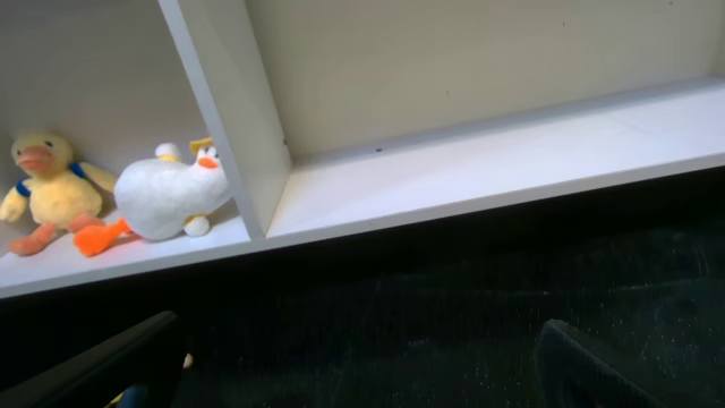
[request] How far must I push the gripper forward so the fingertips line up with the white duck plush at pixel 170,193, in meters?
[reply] 0.223 meters
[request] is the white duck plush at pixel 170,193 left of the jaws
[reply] Yep
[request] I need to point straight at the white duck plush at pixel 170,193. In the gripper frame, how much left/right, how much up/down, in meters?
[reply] Left by 0.176 meters; down by 0.073 meters
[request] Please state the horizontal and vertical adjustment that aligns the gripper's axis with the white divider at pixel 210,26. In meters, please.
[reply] Left by 0.122 meters; up by 0.062 meters
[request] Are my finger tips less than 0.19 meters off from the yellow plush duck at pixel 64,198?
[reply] Nope
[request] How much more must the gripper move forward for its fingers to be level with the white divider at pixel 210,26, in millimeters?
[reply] 244 millimeters
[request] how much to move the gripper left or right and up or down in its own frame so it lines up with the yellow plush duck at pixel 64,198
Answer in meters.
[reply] Left by 0.331 meters; down by 0.109 meters
